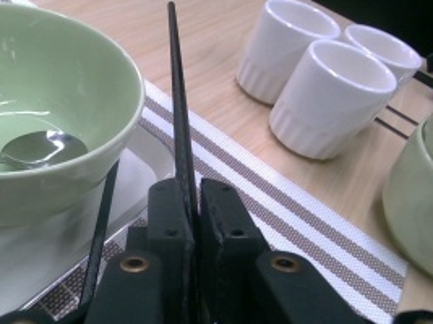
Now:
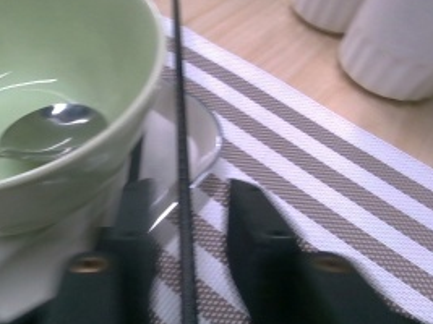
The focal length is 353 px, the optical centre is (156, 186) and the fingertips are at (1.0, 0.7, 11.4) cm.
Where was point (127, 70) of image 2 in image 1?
[110, 110]
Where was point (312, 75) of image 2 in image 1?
[248, 133]
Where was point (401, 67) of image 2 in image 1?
[311, 133]
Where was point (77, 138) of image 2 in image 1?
[63, 158]
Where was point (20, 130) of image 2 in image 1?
[18, 145]
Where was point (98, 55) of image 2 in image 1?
[87, 97]
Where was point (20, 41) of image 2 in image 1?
[26, 77]
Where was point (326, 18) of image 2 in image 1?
[261, 91]
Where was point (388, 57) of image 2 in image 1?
[302, 125]
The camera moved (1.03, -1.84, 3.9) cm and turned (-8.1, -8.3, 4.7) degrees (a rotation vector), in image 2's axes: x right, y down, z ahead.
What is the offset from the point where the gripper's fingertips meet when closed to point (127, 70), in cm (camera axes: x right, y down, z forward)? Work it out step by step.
Same point in image 1: (110, 110)
Lens distortion: small
With the camera's turn undone = (110, 110) rotated by (8.1, 8.3, -4.7) degrees = (152, 59)
Shift in x = 152 - 127 = 25 px
Pixels from centre = 152 - 156 = -4 px
Depth = (focal length * move right - pixels from centre * move ahead) / shift = (353 * 1.03 - (-4) * 3.9) / 25 = (363.59 - (-15.6)) / 25 = 379.19 / 25 = 15.2 cm
Right of the camera = (x - centre x) * depth / focal length = (127 - 156) * 15.2 / 353 = -1.2 cm
Down from the camera = (y - centre y) * depth / focal length = (70 - 186) * 15.2 / 353 = -5.0 cm
Offset = (right, down, depth) - fingertips = (-1.2, -5.0, 15.2) - (1.0, 0.7, 11.4) = (-2.2, -5.7, 3.8) cm
Is that point where the fingertips would close? no
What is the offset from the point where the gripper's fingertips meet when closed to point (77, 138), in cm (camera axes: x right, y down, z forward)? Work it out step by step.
Same point in image 1: (63, 158)
Lens distortion: small
With the camera's turn undone = (63, 158) rotated by (8.1, 8.3, -4.7) degrees = (111, 114)
Shift in x = 111 - 77 = 34 px
Pixels from centre = 111 - 156 = -45 px
Depth = (focal length * move right - pixels from centre * move ahead) / shift = (353 * 1.03 - (-45) * 3.9) / 34 = (363.59 - (-175.5)) / 34 = 539.09 / 34 = 15.9 cm
Right of the camera = (x - centre x) * depth / focal length = (77 - 156) * 15.9 / 353 = -3.6 cm
Down from the camera = (y - centre y) * depth / focal length = (138 - 186) * 15.9 / 353 = -2.2 cm
Offset = (right, down, depth) - fingertips = (-3.6, -2.2, 15.9) - (1.0, 0.7, 11.4) = (-4.6, -2.9, 4.5) cm
Is that point where the fingertips would close? no
